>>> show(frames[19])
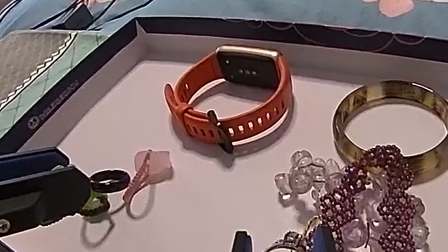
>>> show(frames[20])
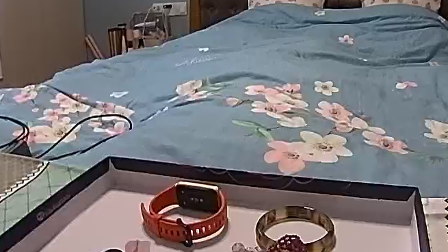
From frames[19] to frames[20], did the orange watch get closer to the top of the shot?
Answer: No.
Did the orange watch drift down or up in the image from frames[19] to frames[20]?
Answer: Down.
